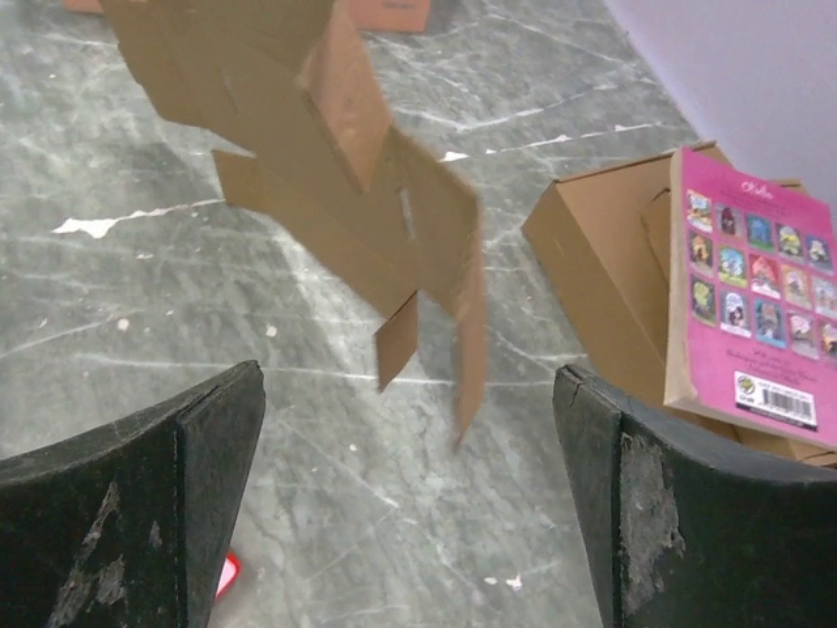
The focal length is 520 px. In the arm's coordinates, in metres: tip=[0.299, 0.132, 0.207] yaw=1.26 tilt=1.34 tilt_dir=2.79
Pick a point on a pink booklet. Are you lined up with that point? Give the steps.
Pink booklet: at (751, 360)
Where the gripper would land, going straight down: (358, 474)
Gap right in the image ≈ 0.223 m
Gap up in the image ≈ 0.059 m
Image right, in the arm's axes = (cos(yaw), sin(yaw)) = (cos(1.26), sin(1.26)) = (0.306, 0.952)
Image up, in the arm's axes = (-sin(yaw), cos(yaw)) = (-0.952, 0.306)
Move = gap right · image right + gap up · image up = 0.223 · (0.306, 0.952) + 0.059 · (-0.952, 0.306) = (0.012, 0.230) m
New position = tip + move = (0.299, 0.132) + (0.012, 0.230) = (0.311, 0.362) m
Length of the move = √(0.012² + 0.230²) = 0.230 m
Lined up (within 0.02 m)? 0.230 ≥ 0.02, so no
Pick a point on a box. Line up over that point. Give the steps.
Box: at (585, 229)
Where the gripper would land, going straight down: (358, 474)
Gap right in the image ≈ 0.150 m
Gap up in the image ≈ 0.169 m
Image right, in the arm's axes = (cos(yaw), sin(yaw)) = (cos(1.26), sin(1.26)) = (0.306, 0.952)
Image up, in the arm's axes = (-sin(yaw), cos(yaw)) = (-0.952, 0.306)
Move = gap right · image right + gap up · image up = 0.150 · (0.306, 0.952) + 0.169 · (-0.952, 0.306) = (-0.115, 0.195) m
New position = tip + move = (0.299, 0.132) + (-0.115, 0.195) = (0.184, 0.327) m
Length of the move = √((-0.115)² + 0.195²) = 0.226 m
Lined up before the move (within 0.02 m)? 0.226 ≥ 0.02, so no
